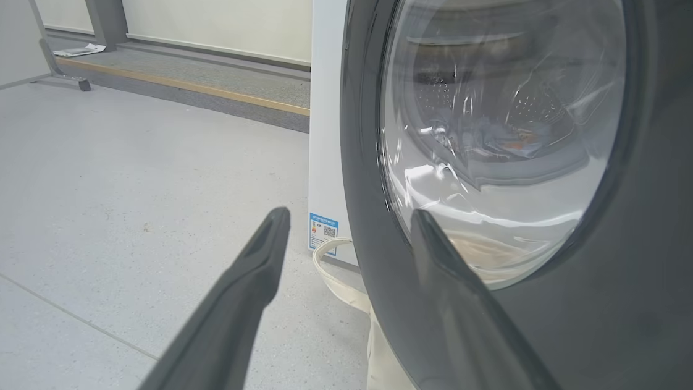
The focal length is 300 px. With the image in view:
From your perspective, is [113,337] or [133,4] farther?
[133,4]

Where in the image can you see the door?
[645, 314]

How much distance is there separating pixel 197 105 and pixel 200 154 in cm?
52.5

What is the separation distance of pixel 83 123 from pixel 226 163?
765 mm

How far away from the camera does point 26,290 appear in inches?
26.47

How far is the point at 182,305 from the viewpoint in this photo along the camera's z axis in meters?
0.670

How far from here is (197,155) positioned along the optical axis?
1.181 metres

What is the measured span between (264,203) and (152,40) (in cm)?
150.9

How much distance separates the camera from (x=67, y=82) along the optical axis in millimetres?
1647

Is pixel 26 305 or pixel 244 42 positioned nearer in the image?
pixel 26 305

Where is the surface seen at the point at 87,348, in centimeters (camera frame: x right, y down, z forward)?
(-49.0, 29.2, 58.6)

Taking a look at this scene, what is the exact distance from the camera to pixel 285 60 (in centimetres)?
158.9

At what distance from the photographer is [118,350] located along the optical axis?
1.928 feet

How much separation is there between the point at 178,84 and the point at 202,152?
1.809 ft

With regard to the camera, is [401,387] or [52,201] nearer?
[401,387]

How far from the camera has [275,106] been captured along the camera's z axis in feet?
4.493

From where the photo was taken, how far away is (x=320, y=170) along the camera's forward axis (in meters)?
0.602

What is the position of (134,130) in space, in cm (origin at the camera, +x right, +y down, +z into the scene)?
(-90.5, -27.5, 131.1)
